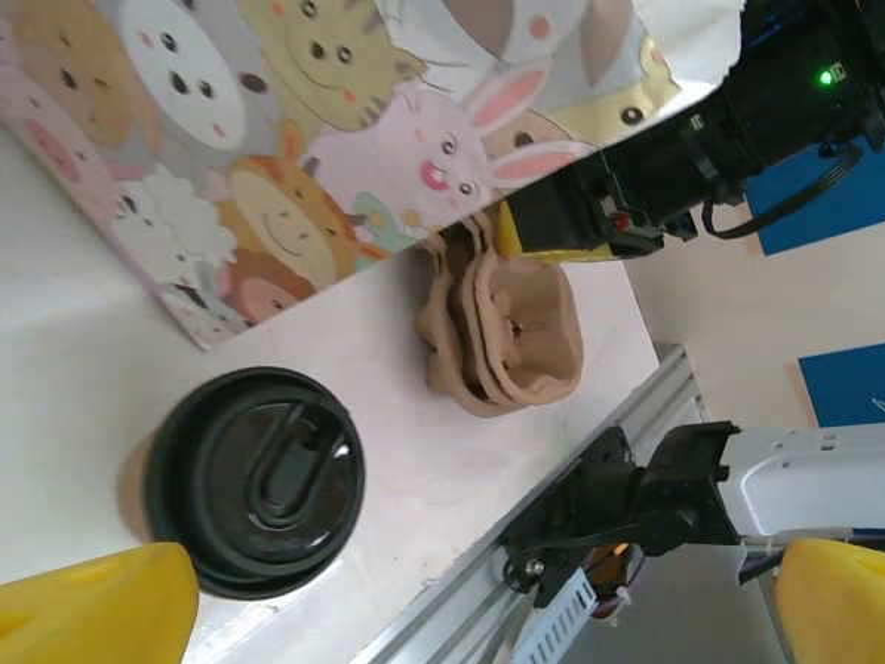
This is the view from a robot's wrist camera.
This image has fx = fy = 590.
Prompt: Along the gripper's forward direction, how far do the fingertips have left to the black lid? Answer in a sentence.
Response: In the gripper's forward direction, the gap from the tips to the black lid measures 10 centimeters.

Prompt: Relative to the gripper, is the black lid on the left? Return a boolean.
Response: true

